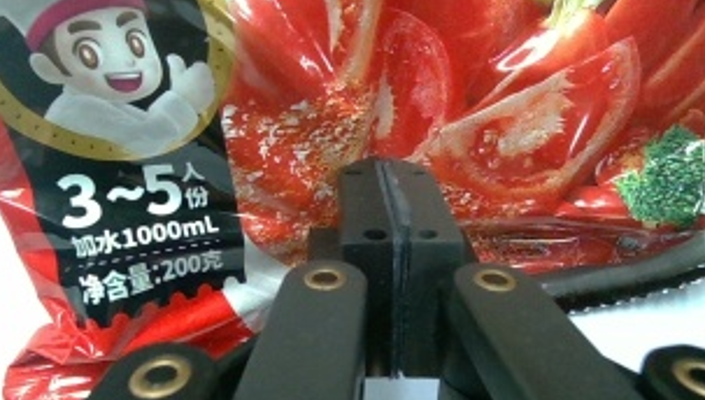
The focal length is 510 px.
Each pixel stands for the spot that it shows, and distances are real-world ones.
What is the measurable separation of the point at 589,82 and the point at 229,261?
100mm

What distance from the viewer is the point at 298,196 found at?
10.6 cm

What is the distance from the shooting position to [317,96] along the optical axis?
0.12 metres

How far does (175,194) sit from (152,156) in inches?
0.45

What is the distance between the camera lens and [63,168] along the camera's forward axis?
96mm

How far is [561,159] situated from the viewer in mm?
122

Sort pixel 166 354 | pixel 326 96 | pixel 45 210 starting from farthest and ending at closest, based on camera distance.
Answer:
pixel 326 96 > pixel 45 210 > pixel 166 354

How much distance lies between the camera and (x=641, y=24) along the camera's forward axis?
12.9 centimetres

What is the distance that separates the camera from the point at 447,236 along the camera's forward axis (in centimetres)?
8.4

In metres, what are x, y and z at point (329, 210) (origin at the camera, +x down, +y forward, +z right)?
(0.002, 0.108, -0.005)

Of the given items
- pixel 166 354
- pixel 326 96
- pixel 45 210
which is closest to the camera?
pixel 166 354

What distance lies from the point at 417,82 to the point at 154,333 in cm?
8.2

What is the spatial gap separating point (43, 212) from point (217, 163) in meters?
0.03

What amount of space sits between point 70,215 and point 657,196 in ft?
0.43

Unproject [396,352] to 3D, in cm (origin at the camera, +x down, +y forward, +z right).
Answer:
(2.6, 8.5, 0.7)

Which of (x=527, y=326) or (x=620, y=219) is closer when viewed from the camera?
(x=527, y=326)

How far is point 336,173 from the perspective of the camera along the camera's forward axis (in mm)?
109

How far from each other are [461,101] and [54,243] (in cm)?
9.4

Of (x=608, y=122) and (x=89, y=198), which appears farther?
(x=608, y=122)

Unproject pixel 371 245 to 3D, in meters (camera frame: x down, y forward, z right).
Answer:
(0.007, 0.082, 0.003)

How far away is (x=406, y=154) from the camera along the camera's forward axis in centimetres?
11.9

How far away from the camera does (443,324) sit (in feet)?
0.27

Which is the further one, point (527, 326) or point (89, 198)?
point (89, 198)
